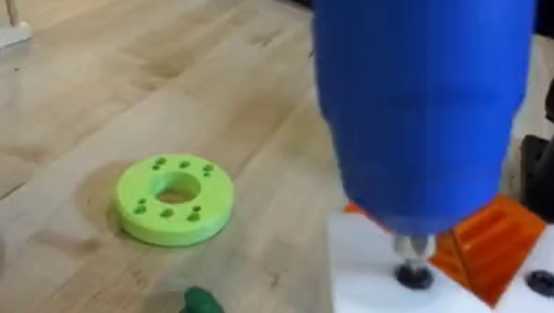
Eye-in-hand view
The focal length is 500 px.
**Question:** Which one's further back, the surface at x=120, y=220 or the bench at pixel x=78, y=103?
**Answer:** the bench at pixel x=78, y=103

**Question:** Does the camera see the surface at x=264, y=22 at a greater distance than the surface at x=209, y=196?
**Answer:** yes

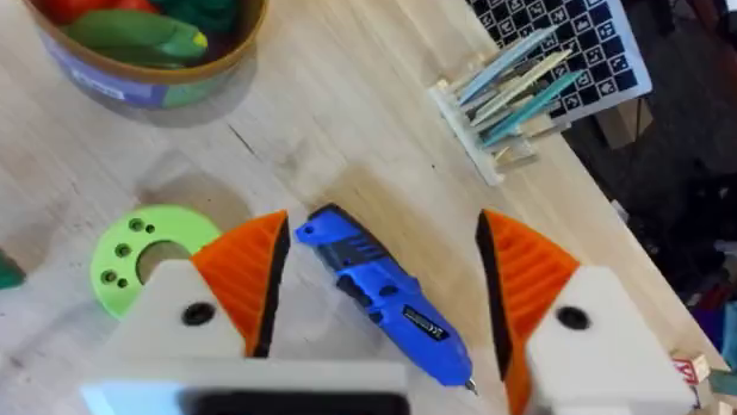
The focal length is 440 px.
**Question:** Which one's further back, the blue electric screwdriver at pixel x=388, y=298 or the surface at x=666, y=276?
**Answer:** the surface at x=666, y=276

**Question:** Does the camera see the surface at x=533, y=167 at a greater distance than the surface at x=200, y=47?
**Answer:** yes

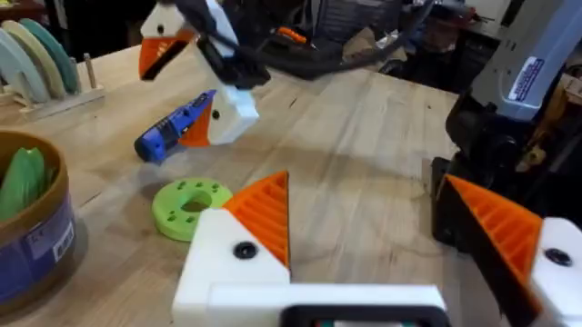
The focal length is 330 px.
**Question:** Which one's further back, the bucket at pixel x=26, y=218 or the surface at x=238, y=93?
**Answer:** the surface at x=238, y=93

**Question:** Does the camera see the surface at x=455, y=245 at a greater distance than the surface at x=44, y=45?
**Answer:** no

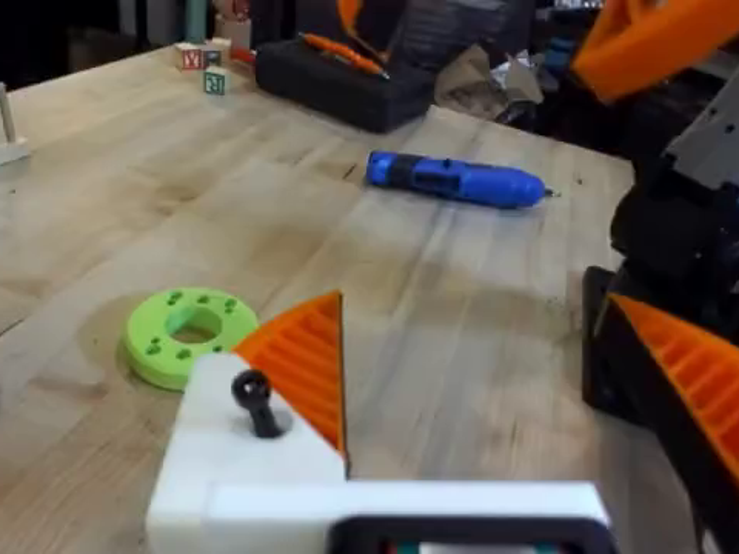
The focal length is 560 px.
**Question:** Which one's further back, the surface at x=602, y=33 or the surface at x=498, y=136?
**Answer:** the surface at x=498, y=136

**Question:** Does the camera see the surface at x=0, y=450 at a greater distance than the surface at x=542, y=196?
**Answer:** no

